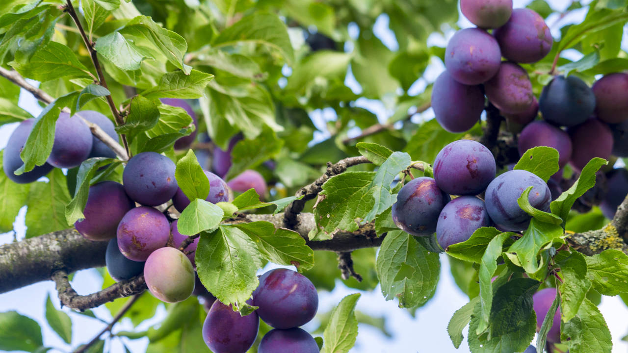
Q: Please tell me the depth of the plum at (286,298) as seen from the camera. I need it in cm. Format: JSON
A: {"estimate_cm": 54}
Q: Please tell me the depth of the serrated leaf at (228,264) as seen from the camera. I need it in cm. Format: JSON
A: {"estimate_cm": 52}
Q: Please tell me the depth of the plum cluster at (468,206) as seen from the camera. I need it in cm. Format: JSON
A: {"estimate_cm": 51}
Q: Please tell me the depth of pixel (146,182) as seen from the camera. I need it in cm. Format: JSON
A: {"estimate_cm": 55}
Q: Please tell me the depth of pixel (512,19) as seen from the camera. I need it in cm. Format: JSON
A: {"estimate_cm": 64}
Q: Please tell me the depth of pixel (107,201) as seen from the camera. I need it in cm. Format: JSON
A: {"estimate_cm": 56}
